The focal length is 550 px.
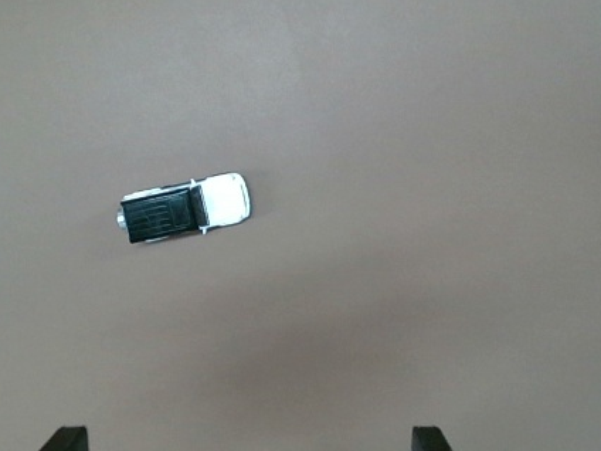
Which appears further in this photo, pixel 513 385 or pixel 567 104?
pixel 513 385

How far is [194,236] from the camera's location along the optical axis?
580 mm

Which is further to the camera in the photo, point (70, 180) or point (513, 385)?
point (513, 385)

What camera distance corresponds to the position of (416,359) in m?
0.60

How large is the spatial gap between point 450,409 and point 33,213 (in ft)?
1.64

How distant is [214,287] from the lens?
0.59 m

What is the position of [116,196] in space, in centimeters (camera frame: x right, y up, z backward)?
(-19.3, 3.1, -57.2)

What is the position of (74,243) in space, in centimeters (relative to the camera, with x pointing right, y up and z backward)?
(-24.0, -1.9, -57.6)

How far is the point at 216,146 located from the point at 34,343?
0.29m

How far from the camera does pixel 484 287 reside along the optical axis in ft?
1.96

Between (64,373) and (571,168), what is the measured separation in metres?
0.59

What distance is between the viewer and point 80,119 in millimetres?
559

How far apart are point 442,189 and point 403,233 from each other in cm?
6.2

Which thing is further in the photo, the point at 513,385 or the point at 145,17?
the point at 513,385

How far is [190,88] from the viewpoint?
559 millimetres

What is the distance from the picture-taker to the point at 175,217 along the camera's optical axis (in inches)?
21.09

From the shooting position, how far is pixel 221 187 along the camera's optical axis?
0.55 metres

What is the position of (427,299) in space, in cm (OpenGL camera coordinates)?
(13.7, -8.0, -59.7)

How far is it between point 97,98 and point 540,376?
564 millimetres

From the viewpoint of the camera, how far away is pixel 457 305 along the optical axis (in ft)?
1.97

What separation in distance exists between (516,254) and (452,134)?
0.15 m
